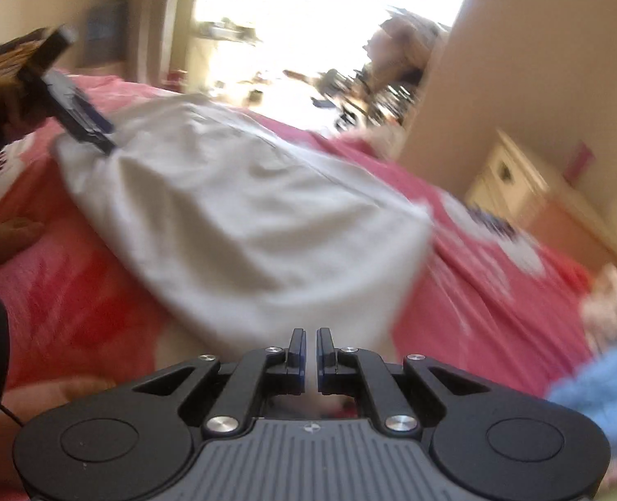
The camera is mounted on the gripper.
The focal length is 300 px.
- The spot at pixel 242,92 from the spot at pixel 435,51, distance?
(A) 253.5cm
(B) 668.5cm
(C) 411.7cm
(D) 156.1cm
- D
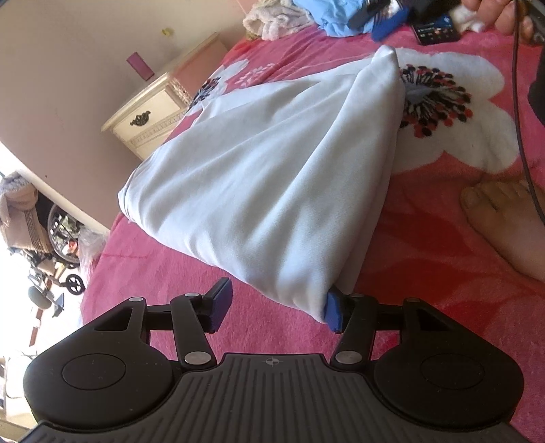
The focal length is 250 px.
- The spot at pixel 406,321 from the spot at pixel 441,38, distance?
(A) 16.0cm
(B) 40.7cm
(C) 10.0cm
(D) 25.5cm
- B
